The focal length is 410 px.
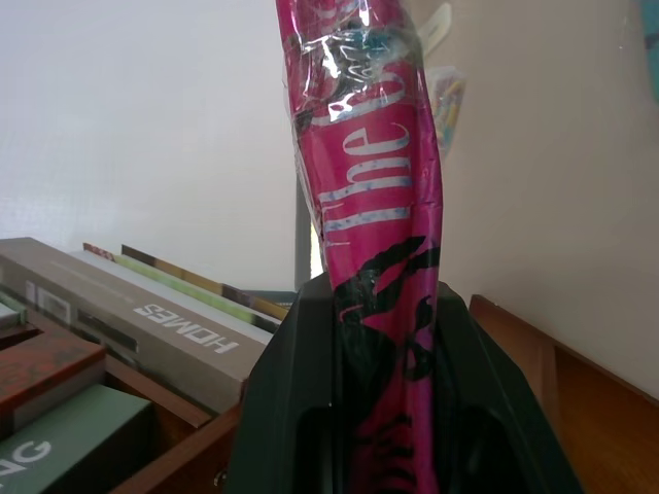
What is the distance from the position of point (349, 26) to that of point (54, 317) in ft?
0.893

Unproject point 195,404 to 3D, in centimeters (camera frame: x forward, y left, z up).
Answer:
(20.3, 6.8, -7.9)

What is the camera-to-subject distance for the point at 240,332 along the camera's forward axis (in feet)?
0.778

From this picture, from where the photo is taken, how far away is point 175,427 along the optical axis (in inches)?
6.93

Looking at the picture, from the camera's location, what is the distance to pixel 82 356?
182 mm

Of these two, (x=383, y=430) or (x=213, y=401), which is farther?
(x=213, y=401)

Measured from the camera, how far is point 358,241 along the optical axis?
64 mm

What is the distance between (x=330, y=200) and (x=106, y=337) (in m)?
0.220

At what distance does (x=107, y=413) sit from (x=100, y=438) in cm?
1.5

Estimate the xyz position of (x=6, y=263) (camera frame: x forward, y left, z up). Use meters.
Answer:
(0.280, 0.227, -0.011)

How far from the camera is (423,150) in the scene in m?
0.067

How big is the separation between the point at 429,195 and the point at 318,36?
3.4 cm

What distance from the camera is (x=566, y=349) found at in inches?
11.64

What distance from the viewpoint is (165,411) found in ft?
0.585

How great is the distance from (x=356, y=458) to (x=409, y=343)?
2.0cm

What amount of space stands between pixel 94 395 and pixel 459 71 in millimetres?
454

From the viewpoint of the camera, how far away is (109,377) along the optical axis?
0.191 metres

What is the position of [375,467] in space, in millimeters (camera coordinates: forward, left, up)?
(62, -7, -34)

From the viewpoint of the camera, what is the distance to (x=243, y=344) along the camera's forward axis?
0.735ft

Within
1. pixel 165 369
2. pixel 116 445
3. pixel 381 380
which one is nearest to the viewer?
pixel 381 380

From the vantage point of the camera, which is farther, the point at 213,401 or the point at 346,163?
the point at 213,401

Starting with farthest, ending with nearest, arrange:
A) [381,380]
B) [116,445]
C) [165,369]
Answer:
[165,369] → [116,445] → [381,380]

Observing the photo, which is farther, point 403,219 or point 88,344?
point 88,344
